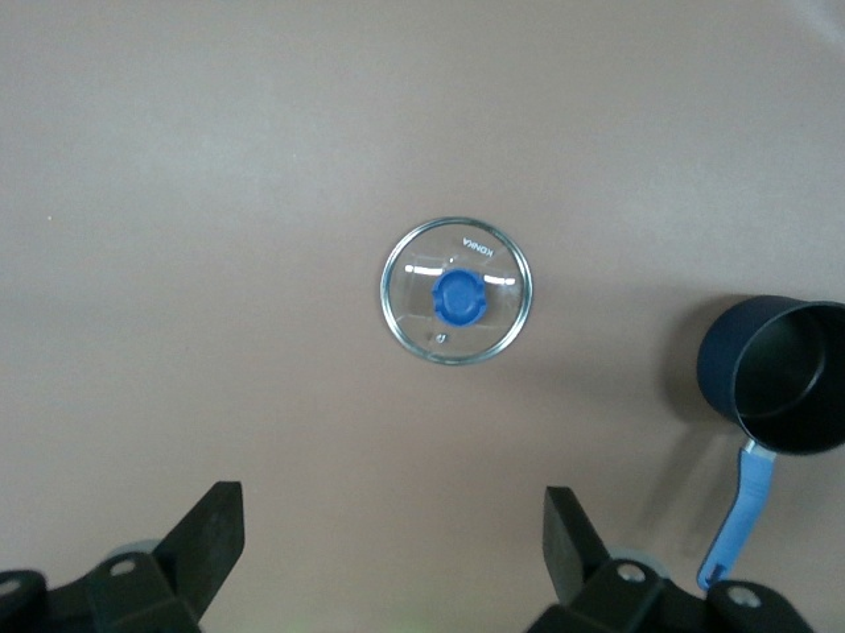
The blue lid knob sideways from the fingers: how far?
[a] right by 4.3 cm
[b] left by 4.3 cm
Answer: [a]
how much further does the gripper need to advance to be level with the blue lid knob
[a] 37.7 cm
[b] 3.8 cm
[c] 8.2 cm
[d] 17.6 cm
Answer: [a]
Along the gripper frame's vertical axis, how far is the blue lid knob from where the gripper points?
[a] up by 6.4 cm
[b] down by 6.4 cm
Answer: [a]
